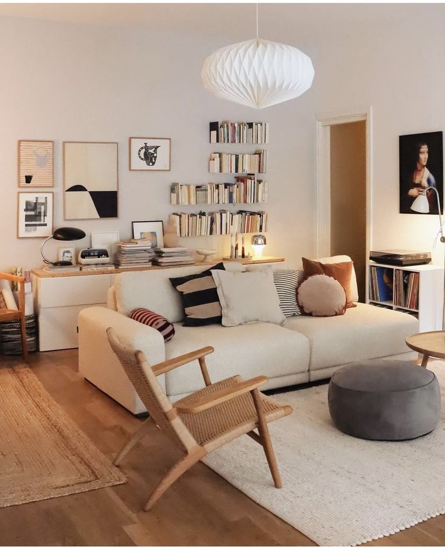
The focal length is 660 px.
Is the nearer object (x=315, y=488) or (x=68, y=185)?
(x=315, y=488)

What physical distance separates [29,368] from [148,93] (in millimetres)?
2850

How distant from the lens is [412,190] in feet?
19.6

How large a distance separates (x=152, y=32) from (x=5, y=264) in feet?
8.51

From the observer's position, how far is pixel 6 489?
120 inches

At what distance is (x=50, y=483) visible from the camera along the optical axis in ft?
10.2

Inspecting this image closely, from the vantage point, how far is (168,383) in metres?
3.94

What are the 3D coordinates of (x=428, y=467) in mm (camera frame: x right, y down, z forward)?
(1016, 945, 3236)

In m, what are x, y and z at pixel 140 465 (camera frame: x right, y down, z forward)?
(-0.42, 0.96, 3.34)

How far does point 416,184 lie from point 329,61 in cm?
180

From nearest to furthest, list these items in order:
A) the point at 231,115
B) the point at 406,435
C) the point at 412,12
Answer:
the point at 406,435 < the point at 412,12 < the point at 231,115

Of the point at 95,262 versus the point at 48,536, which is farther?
the point at 95,262

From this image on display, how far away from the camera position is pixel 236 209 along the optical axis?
22.8ft

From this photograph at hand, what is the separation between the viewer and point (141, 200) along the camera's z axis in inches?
252

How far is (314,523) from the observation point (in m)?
2.69

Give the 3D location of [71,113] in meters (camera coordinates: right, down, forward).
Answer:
(-1.38, -1.48, 6.01)

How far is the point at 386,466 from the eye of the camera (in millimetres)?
3246

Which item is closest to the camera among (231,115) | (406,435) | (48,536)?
(48,536)

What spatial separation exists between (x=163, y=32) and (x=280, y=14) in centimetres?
125

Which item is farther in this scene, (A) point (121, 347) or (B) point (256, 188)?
(B) point (256, 188)

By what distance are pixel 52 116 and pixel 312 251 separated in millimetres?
3137

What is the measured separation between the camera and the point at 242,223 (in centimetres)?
688

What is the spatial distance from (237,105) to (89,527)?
5.06m
